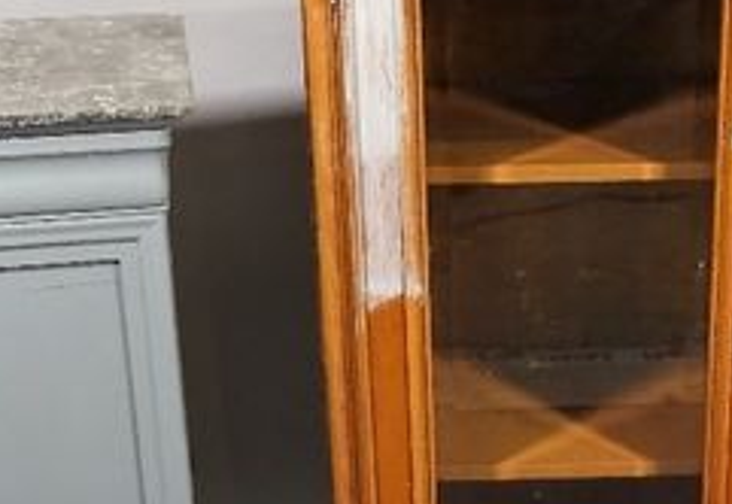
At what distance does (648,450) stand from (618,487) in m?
0.07

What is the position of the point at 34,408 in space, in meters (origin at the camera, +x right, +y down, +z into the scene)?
(-0.35, 0.17, 1.82)

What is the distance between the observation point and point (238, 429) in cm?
242

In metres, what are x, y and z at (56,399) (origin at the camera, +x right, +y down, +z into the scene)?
(-0.33, 0.16, 1.82)

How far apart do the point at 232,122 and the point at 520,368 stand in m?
0.55

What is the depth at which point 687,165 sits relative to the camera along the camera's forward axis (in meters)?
1.80

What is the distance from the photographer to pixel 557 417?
6.63 feet

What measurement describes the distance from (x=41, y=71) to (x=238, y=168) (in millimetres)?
511

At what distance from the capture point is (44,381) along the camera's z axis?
181 centimetres

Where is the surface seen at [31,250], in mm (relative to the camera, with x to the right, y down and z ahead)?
(-338, -1, 1751)

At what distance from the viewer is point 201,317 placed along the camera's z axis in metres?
2.36

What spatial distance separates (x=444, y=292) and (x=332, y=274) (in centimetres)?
14

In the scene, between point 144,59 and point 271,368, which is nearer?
point 144,59

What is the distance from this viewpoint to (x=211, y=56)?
88.1 inches

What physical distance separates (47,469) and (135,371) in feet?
0.49

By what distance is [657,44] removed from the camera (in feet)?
5.82

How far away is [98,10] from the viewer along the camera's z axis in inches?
87.1

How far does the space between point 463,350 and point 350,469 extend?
0.19 metres

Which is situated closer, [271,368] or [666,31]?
[666,31]

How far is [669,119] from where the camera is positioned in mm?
1815
